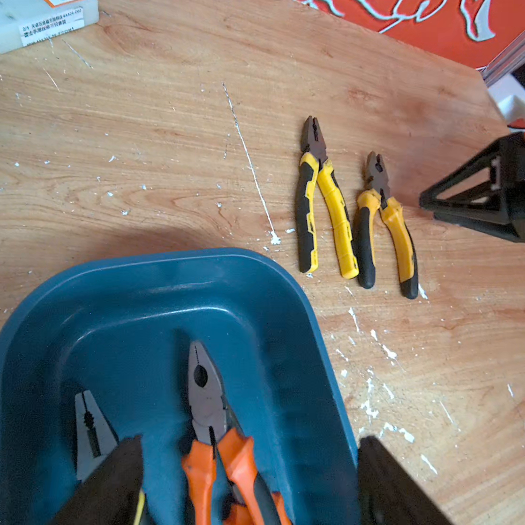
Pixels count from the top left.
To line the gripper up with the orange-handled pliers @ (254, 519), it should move 1 cm to the right and 11 cm down.
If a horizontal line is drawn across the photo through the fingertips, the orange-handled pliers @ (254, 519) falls below it.
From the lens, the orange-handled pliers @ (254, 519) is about 18 cm away.
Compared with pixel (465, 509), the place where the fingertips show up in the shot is higher.
